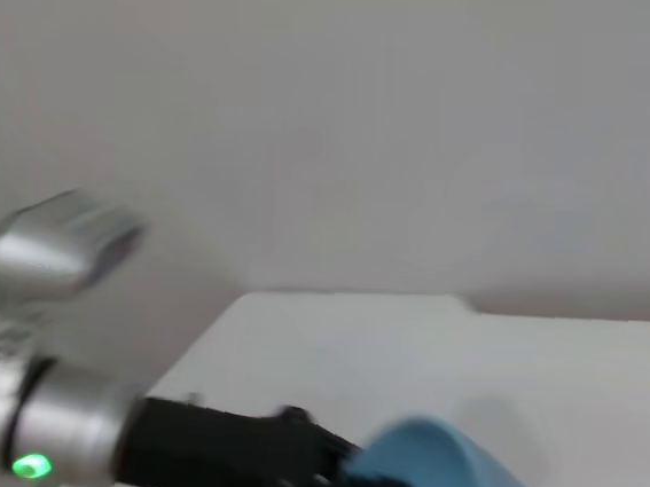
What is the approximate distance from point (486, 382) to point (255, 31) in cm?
32.9

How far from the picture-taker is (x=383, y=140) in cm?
55.2

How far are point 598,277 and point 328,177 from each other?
0.804 ft

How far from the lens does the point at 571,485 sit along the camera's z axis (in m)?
0.431

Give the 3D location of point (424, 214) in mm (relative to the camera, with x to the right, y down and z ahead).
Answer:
(85, -24, 589)

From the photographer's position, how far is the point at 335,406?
64.1cm

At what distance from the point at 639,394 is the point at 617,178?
0.142 metres

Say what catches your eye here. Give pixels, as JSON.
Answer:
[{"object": "bowl", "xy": [455, 469]}]

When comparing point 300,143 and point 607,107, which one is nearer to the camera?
point 607,107

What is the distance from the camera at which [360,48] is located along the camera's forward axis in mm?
495

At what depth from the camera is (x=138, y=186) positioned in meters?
0.818

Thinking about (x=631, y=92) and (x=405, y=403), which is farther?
(x=405, y=403)

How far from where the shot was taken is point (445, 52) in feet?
1.496

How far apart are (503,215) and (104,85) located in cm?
43.1

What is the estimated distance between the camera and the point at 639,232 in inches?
18.78

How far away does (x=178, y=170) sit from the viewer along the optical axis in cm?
75.6

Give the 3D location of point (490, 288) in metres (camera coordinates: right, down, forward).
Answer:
(0.146, 0.040, 0.613)
